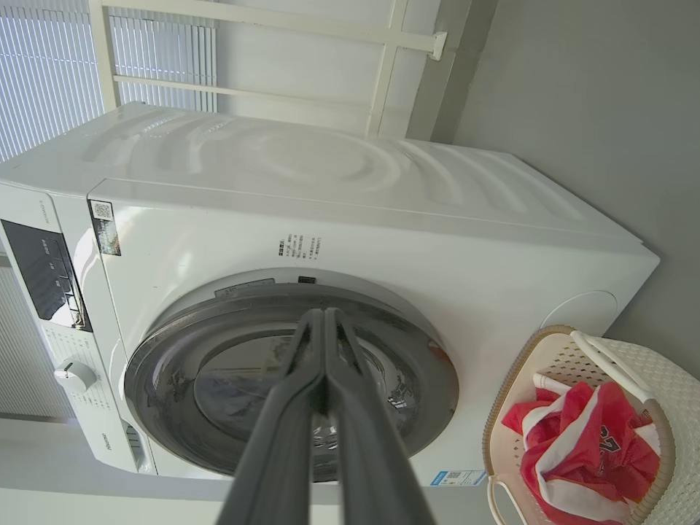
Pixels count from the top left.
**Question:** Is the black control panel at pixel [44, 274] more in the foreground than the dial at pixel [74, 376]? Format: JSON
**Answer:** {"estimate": true}

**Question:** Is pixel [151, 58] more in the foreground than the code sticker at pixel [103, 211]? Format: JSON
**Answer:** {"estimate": false}

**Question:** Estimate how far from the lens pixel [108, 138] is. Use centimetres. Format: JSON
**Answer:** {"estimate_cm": 52.3}

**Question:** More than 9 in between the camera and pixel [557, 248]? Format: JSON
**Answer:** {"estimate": true}

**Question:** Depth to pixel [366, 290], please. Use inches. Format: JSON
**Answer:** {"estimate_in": 17.2}

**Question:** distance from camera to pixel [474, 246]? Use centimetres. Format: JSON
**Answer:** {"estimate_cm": 43.0}

